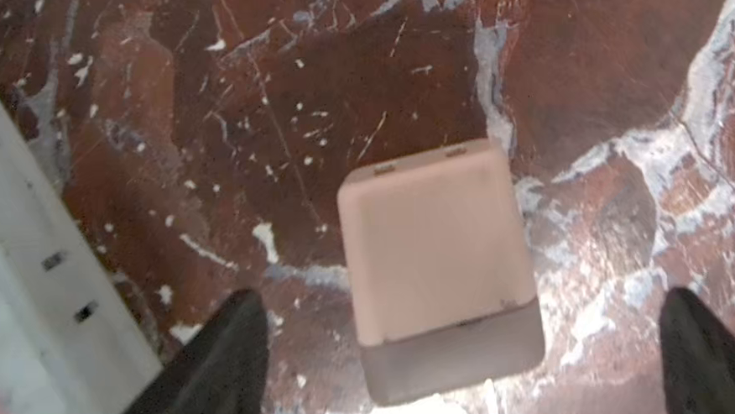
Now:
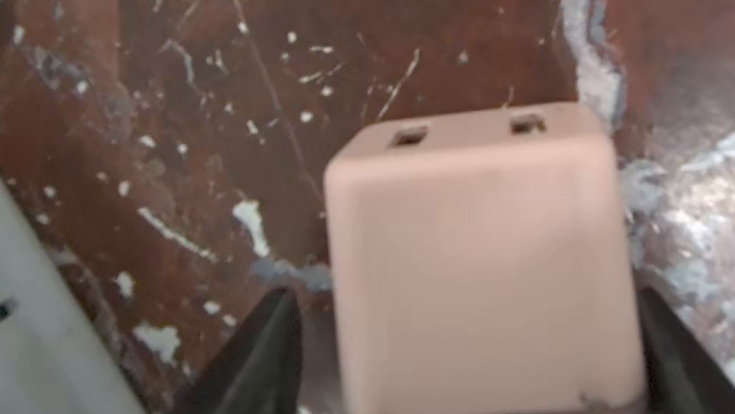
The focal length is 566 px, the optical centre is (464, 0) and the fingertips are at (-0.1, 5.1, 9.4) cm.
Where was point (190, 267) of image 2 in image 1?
[218, 276]
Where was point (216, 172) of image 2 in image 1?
[241, 204]
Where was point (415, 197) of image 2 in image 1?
[396, 198]
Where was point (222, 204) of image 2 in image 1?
[245, 227]
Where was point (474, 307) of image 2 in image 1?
[433, 259]
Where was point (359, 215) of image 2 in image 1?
[362, 214]
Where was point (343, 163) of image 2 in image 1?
[349, 185]
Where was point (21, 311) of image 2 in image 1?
[99, 311]
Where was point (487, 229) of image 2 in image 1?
[440, 212]
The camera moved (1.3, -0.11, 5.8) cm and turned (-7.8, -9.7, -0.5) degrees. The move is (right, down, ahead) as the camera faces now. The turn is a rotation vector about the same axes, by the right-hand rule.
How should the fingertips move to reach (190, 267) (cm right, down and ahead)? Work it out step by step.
In image 1: (218, 276)
Lens distortion: small
Corrected for the turn = (218, 276) rotated by (7.8, 9.7, 0.5) degrees = (333, 173)
Shift in x = 333 - 190 = 143 px
Pixels from centre = 333 - 464 = -131 px
Depth = (focal length * move right - pixels from centre * move ahead) / shift = (566 * 1.3 - (-131) * 5.8) / 143 = (735.8 - (-759.8)) / 143 = 1495.6 / 143 = 10.5 cm
Right of the camera: about -5.1 cm
Down from the camera: about 4.6 cm
Offset = (right, down, depth) - fingertips = (-5.1, 4.6, 10.5) - (-0.1, 5.1, 9.4) = (-5.0, -0.5, 1.1) cm
Would closing now pinch that exact spot? maybe
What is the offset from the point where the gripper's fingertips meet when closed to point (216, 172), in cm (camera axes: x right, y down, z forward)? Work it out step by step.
In image 1: (241, 204)
Lens distortion: small
Corrected for the turn = (241, 204) rotated by (7.8, 9.7, 0.5) degrees = (351, 111)
Shift in x = 351 - 216 = 135 px
Pixels from centre = 351 - 464 = -113 px
Depth = (focal length * move right - pixels from centre * move ahead) / shift = (566 * 1.3 - (-113) * 5.8) / 135 = (735.8 - (-655.4)) / 135 = 1391.2 / 135 = 10.3 cm
Right of the camera: about -4.5 cm
Down from the camera: about 2.9 cm
Offset = (right, down, depth) - fingertips = (-4.5, 2.9, 10.3) - (-0.1, 5.1, 9.4) = (-4.4, -2.2, 0.9) cm
Would closing now pinch that exact spot? no
